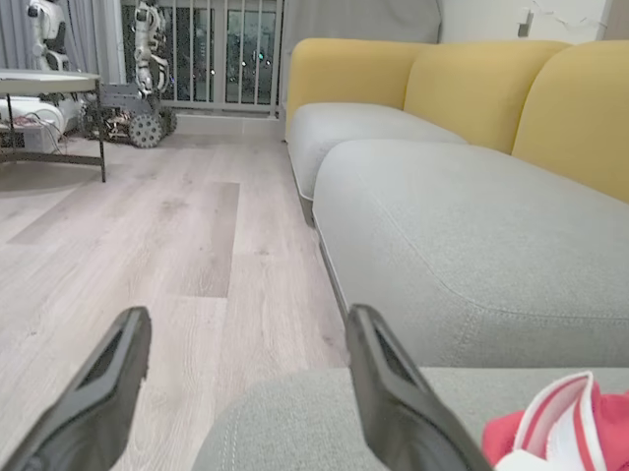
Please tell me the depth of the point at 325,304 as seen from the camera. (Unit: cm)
129cm
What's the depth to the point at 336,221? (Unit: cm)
126cm
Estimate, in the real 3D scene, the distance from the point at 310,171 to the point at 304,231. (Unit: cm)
21cm
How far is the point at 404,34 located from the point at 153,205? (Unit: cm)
217cm
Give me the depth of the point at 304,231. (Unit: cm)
178cm
